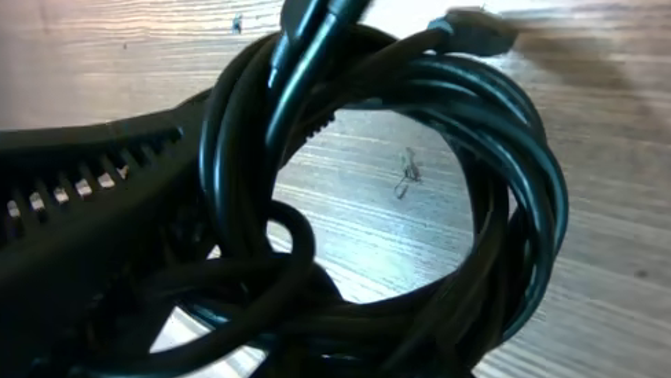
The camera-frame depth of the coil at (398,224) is 0.22 m.
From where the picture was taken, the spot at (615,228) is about 0.15 m away.
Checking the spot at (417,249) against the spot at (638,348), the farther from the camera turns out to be the spot at (417,249).
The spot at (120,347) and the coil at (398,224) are 0.14 m apart.
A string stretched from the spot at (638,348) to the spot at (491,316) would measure 0.09 m.
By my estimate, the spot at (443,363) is 0.08 m from the camera.
